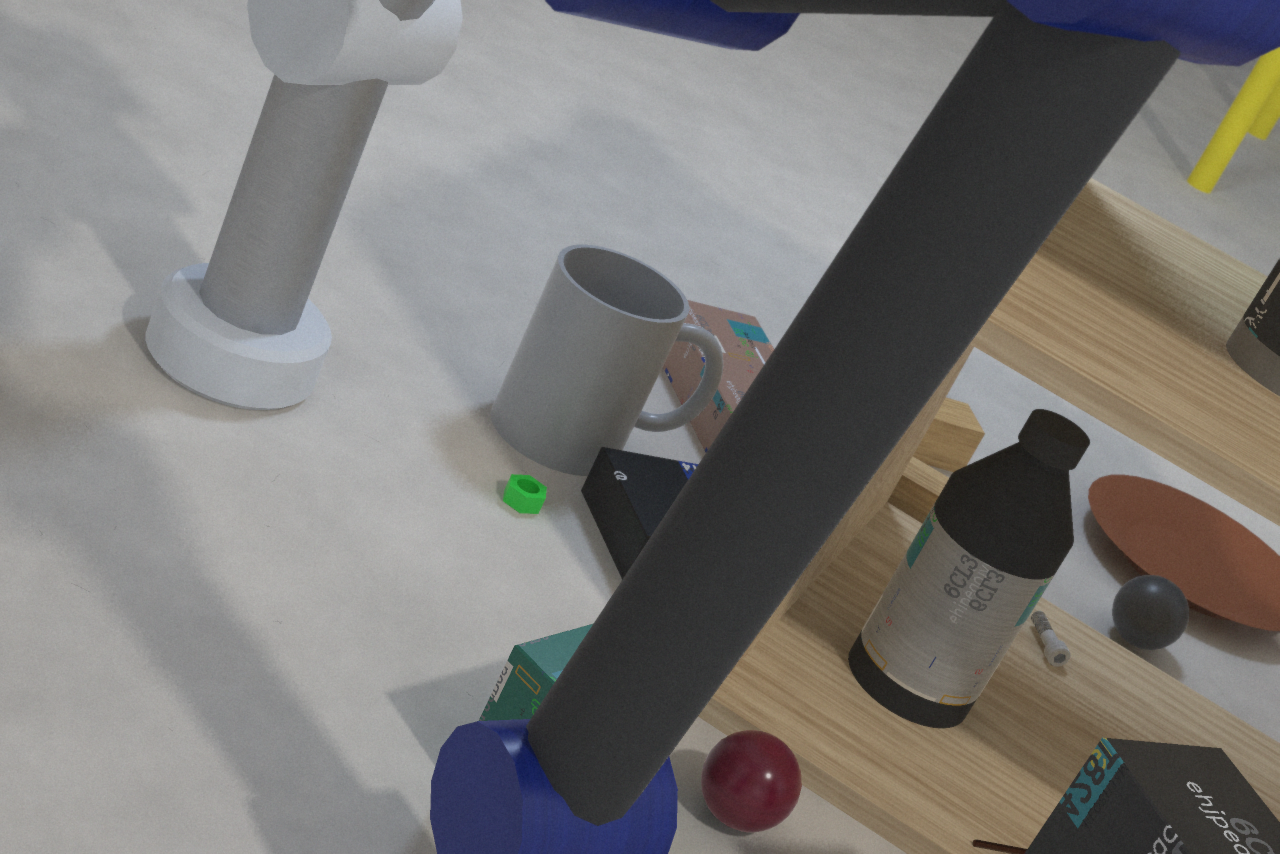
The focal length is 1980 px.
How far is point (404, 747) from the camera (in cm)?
80.1
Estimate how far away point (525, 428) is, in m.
1.03
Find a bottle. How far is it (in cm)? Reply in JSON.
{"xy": [972, 576], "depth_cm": 91.0}
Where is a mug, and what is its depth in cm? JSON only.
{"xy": [597, 360], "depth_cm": 100.6}
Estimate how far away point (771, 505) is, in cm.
55.3
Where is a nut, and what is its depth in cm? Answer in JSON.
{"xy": [524, 494], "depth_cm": 98.4}
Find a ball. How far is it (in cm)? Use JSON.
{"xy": [751, 781], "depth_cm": 81.8}
